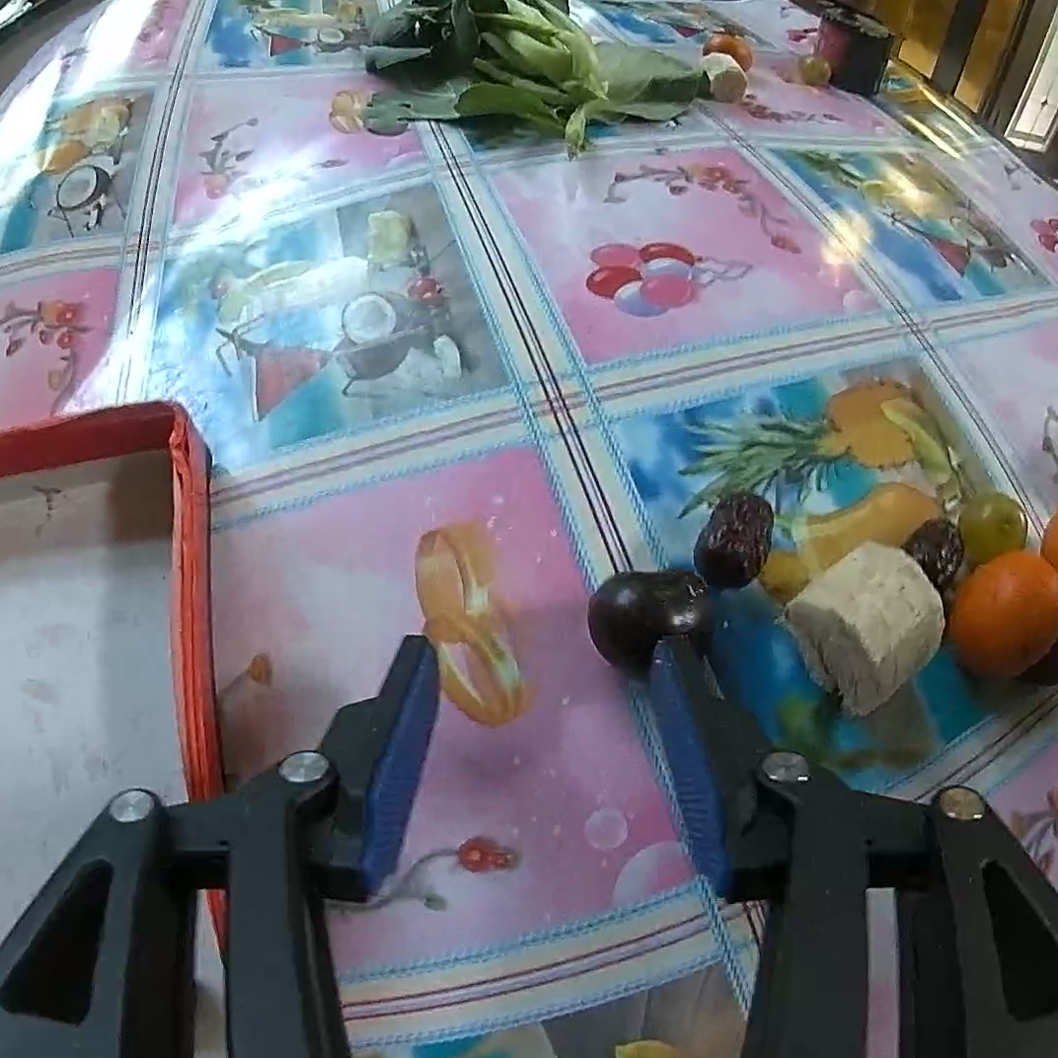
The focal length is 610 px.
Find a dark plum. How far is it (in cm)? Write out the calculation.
Position in the image: (649, 614)
Opposite edges: (597, 650), (693, 572)
Size in pixels = sqrt((693 - 597)**2 + (650 - 572)**2) = 124 px
Physical size ~ 2.8 cm
Distance = focal length * physical size / size in pixels = 610 * 2.8 / 124 = 13.8 cm
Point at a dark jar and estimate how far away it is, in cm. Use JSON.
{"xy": [854, 39], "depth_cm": 29.6}
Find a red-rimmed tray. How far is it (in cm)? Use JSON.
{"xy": [190, 577], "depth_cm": 12.3}
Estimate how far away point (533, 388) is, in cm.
18.3
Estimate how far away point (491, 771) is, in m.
0.13
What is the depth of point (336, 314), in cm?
19.9
